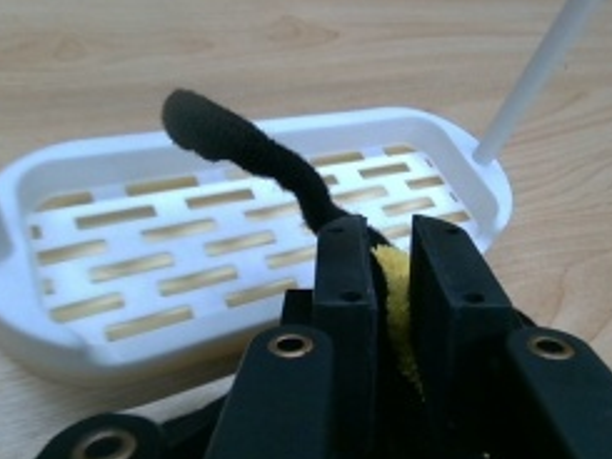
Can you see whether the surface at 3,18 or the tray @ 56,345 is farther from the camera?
the surface at 3,18
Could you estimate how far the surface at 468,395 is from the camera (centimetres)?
around 7.7 cm
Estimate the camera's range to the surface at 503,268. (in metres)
around 0.200 m
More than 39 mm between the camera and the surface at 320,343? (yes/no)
yes
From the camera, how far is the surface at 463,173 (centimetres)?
around 19.7 cm
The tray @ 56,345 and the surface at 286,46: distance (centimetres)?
around 18.1 cm
